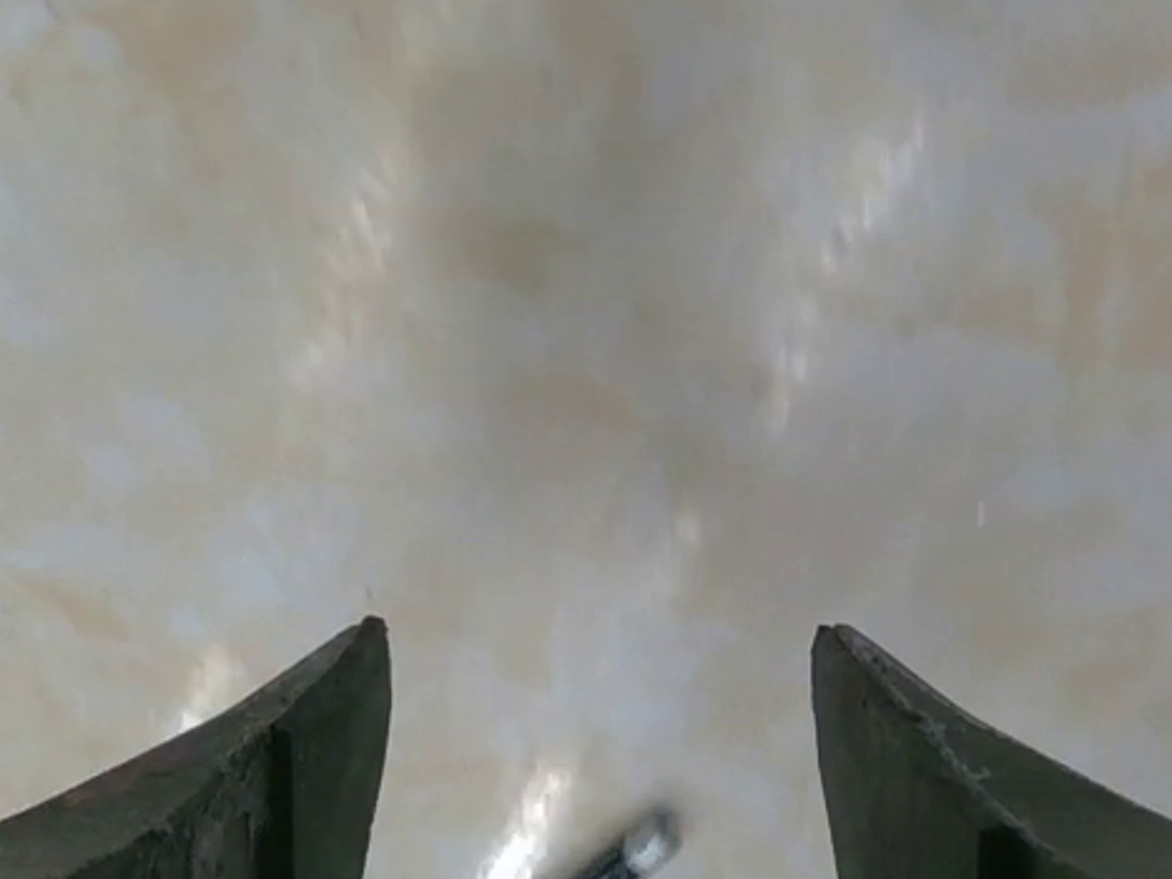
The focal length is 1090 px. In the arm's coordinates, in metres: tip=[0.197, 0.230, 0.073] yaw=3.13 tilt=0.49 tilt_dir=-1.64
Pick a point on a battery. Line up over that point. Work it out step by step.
Battery: pixel (646, 845)
Where the gripper would land: (594, 475)
Gap right in the image ≈ 0.012 m
Gap up in the image ≈ -0.091 m
Image right, in the arm's axes = (cos(yaw), sin(yaw)) = (cos(3.13), sin(3.13)) = (-1.000, 0.012)
Image up, in the arm's axes = (-sin(yaw), cos(yaw)) = (-0.012, -1.000)
Move = gap right * image right + gap up * image up = 0.012 * (-1.000, 0.012) + (-0.091) * (-0.012, -1.000) = (-0.011, 0.091) m
New position = tip + move = (0.197, 0.230) + (-0.011, 0.091) = (0.186, 0.321) m
Distance to move = sqrt((-0.011)^2 + 0.091^2) = 0.092 m
Already lined up (within 0.02 m)? 0.092 >= 0.02, so no
